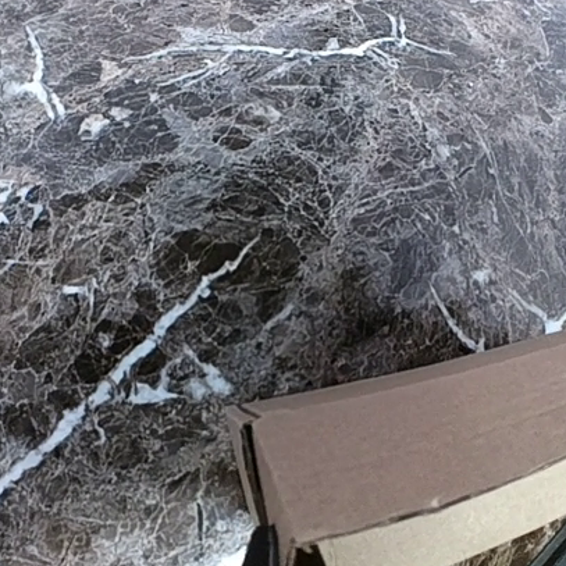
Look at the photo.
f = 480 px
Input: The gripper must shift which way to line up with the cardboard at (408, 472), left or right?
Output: right
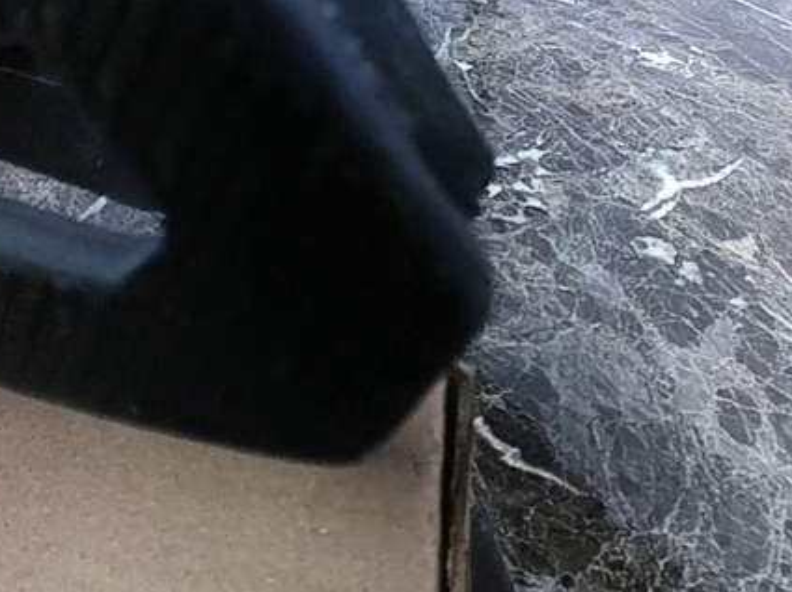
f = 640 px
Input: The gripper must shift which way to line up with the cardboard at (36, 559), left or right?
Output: left
